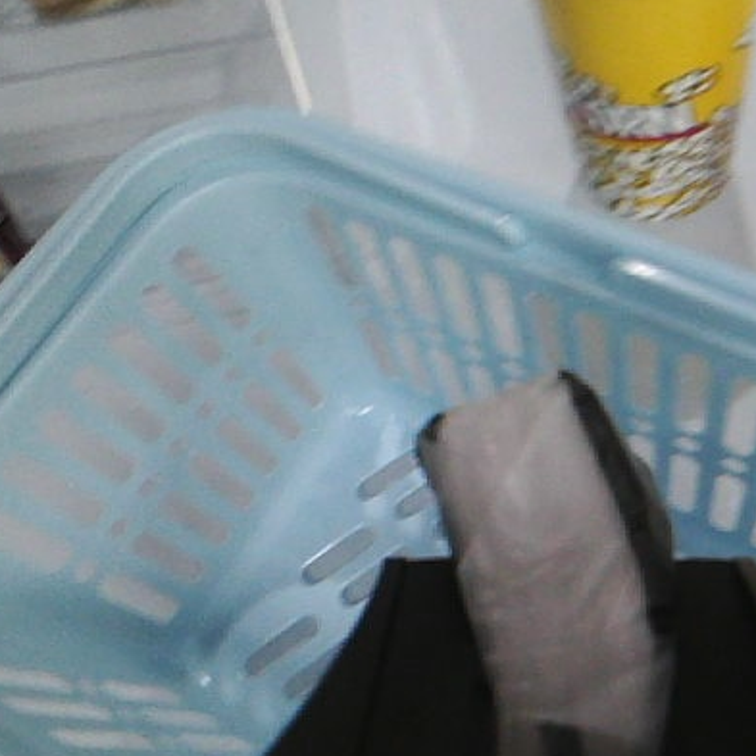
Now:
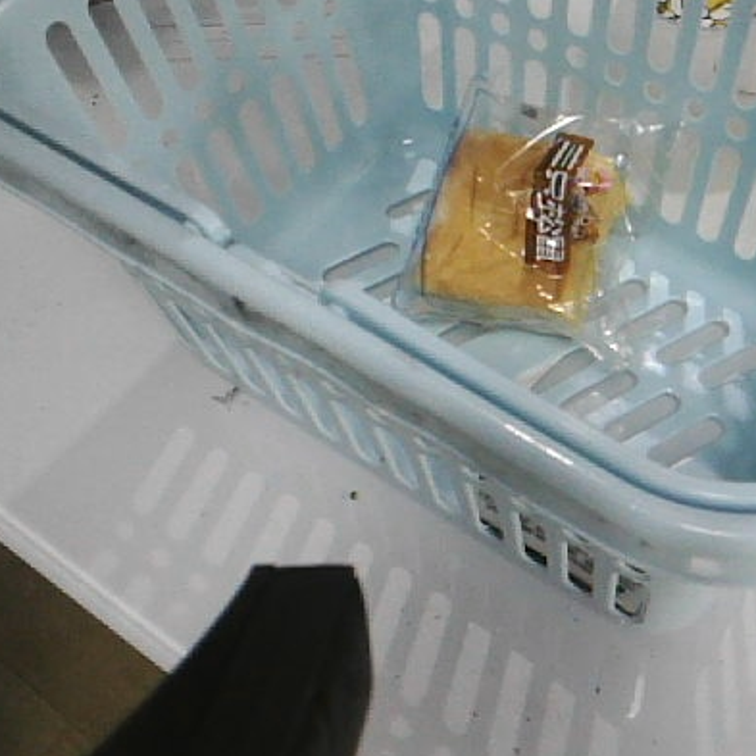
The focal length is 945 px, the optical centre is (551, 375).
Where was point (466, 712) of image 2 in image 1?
out of view
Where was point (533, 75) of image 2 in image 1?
[480, 377]
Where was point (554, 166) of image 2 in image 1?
hidden
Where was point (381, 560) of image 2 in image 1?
out of view
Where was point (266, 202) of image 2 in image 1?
[230, 523]
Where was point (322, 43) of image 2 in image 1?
[259, 368]
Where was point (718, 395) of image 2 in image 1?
hidden
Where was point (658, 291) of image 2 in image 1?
hidden
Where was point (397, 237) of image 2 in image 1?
[368, 522]
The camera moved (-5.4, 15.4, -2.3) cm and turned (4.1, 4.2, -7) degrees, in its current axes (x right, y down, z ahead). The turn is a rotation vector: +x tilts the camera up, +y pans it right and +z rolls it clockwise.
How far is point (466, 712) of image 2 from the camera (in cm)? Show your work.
Match in image 1: out of view, so can't triangulate
Depth by eye ≈ 35.2 cm
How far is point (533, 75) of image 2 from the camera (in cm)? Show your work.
Match in image 1: (480, 377)
Lens distortion: small
Corrected for the turn = (480, 377) rotated by (-4.1, -4.2, 7) degrees = (406, 432)
Parallax in y = 432 − 75 = 357 px
Pixels from centre = 432 − 375 = 57 px
Depth = (focal length × move down − pixels from centre × move ahead) / parallax = (945 × 15.4 − 57 × (-2.3)) / 357 = (14553 − (-131.1)) / 357 = 14684.1 / 357 = 41.1 cm
